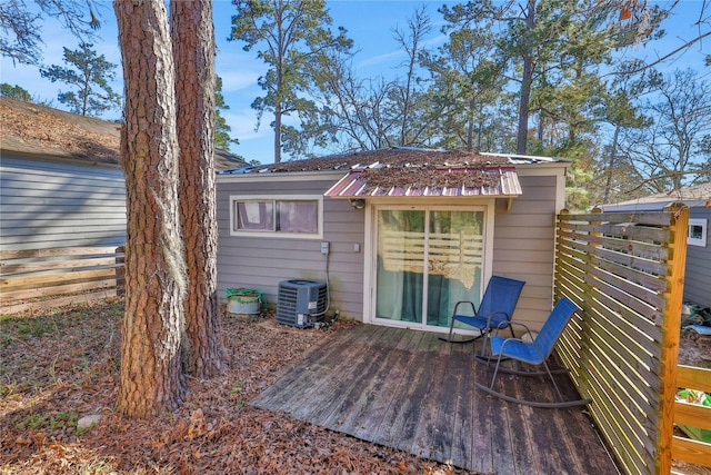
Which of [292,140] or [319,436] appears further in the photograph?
[292,140]

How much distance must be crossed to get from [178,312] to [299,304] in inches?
92.4

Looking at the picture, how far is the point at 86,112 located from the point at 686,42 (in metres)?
23.7

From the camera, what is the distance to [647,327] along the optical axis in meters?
2.04

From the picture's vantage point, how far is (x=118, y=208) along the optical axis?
28.2 feet

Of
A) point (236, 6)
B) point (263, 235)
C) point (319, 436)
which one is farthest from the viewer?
point (236, 6)

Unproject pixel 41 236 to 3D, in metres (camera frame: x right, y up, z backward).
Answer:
(-6.77, 0.02, -6.96)

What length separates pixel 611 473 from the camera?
230 cm

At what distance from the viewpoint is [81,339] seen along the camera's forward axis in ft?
14.6

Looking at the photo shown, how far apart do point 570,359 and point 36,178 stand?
33.1 feet

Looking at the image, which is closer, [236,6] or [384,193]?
[384,193]

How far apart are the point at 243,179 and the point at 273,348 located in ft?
10.5

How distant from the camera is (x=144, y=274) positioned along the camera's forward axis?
2.76 m

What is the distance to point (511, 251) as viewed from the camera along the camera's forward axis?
15.2ft

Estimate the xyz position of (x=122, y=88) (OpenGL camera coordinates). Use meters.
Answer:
(-1.93, 1.24, -2.68)

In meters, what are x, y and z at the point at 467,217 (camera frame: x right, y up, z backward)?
(1.67, 0.30, -4.83)

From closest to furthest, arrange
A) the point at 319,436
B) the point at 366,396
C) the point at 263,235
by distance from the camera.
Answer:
1. the point at 319,436
2. the point at 366,396
3. the point at 263,235

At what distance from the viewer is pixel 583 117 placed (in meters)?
9.79

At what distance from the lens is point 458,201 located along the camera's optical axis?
479 cm

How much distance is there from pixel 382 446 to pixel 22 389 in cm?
354

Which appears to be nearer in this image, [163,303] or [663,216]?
[663,216]

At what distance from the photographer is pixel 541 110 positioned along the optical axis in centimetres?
993

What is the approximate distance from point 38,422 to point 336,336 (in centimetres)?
324
